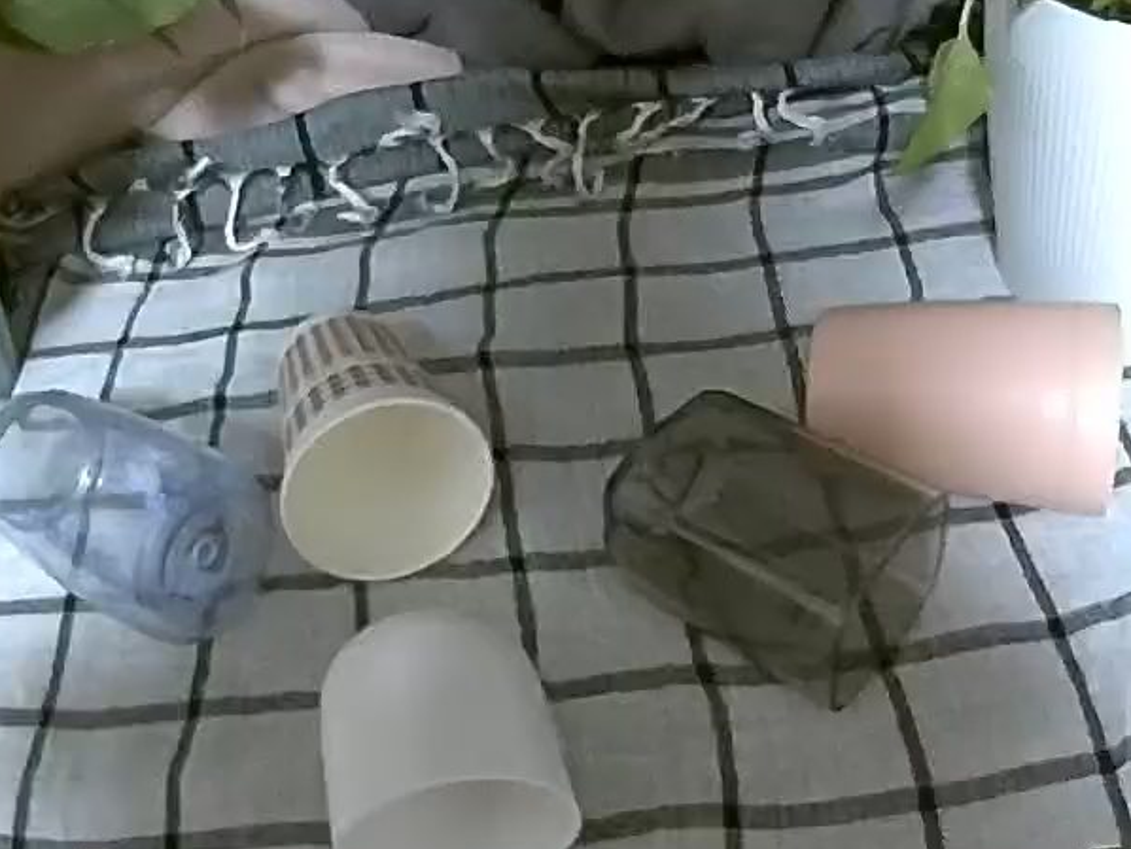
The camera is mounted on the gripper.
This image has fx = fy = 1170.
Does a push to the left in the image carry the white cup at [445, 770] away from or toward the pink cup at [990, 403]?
away from
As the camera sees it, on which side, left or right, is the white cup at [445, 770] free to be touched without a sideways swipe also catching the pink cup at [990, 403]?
left
